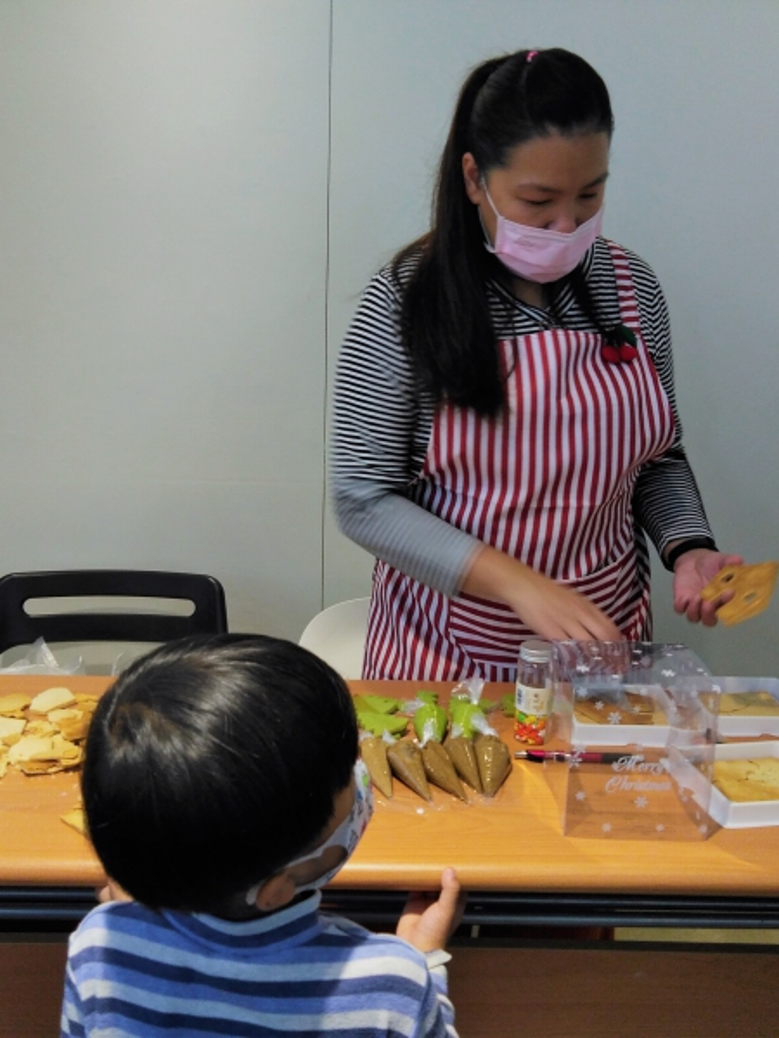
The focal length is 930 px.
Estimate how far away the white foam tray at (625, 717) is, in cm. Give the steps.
Edge pixels: (571, 723), (668, 723)
Actual size ≈ 13.5 cm
Size in the image = 668 − 571 = 97 px
Depth = focal length × actual size / size in the image = 930 × 13.5 / 97 = 129.4 cm
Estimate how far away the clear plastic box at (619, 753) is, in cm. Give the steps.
Edge pixels: (520, 751), (715, 750)
Actual size ≈ 25.1 cm
Size in the image = √((715 − 520)² + (751 − 750)²) = 195 px
Depth = focal length × actual size / size in the image = 930 × 25.1 / 195 = 119.7 cm
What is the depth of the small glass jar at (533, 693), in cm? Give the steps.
Edge pixels: (535, 639), (532, 746)
Actual size ≈ 16.3 cm
Size in the image = √((535 − 532)² + (746 − 639)²) = 107 px
Depth = focal length × actual size / size in the image = 930 × 16.3 / 107 = 141.7 cm
